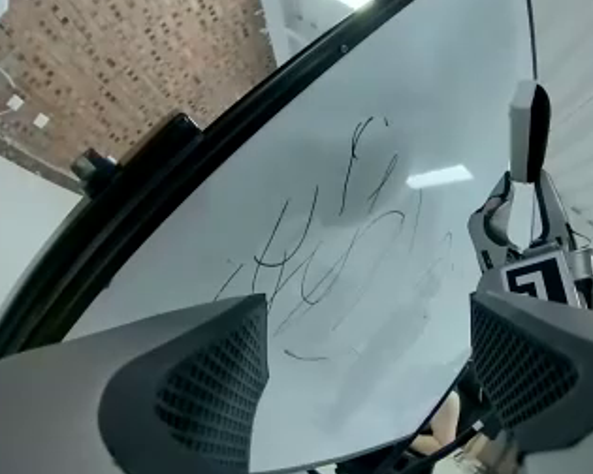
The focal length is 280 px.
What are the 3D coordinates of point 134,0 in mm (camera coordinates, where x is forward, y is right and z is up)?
(1507, -1261, 1512)

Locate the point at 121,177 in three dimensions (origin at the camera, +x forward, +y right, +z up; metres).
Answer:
(0.145, -0.094, 0.026)

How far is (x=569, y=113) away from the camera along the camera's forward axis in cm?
126.3

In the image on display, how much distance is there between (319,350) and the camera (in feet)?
1.073

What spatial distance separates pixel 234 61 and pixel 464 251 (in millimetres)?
3055

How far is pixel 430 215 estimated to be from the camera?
1.124 ft

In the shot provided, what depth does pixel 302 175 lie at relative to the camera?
0.212 meters

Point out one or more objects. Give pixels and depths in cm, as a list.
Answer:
- eraser [529, 134]: 20.3 cm
- scribbled board [341, 243]: 26.9 cm

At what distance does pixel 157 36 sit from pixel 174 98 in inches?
27.02

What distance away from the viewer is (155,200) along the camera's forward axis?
162 millimetres

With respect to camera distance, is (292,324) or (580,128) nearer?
(292,324)

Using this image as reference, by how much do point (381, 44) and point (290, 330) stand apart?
273mm

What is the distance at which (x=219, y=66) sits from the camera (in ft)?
8.525

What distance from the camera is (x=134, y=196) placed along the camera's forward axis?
151 millimetres

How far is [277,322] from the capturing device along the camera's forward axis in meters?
0.269

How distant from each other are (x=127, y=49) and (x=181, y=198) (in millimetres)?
2425

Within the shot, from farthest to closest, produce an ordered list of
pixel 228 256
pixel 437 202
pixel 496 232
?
pixel 437 202 → pixel 496 232 → pixel 228 256

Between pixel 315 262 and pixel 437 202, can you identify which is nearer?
pixel 315 262
